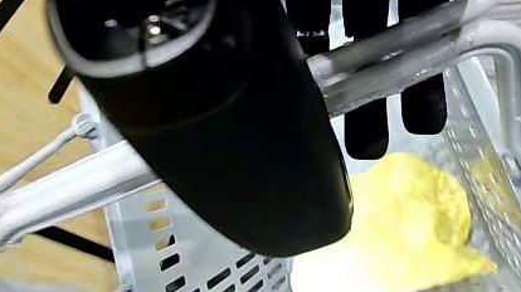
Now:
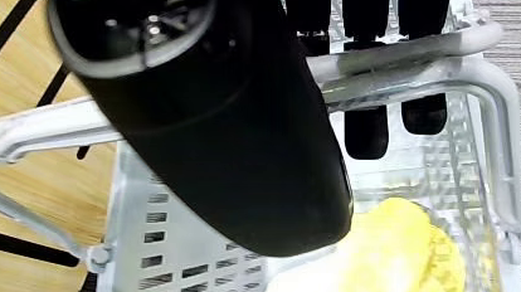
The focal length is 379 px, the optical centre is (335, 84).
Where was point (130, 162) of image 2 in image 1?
hidden
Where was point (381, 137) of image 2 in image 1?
on the gripper
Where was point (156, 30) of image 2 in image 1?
on the gripper
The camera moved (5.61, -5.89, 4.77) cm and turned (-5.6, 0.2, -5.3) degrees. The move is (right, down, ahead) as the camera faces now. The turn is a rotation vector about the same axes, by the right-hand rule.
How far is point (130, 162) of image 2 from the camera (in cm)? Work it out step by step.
In image 1: hidden, so can't triangulate
Depth by eye ≈ 28.3 cm
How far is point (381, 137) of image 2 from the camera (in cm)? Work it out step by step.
In image 1: it moves with the camera, so can't triangulate
Depth by eye ≈ 13.2 cm
